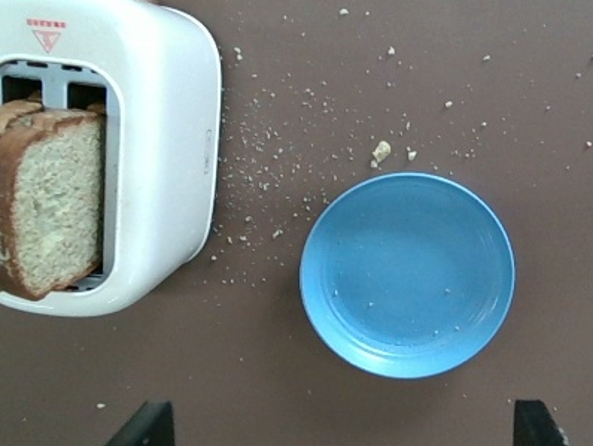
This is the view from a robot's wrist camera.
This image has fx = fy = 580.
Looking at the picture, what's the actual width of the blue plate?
7.8 inches
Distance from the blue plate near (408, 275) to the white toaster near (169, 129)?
10.3 inches
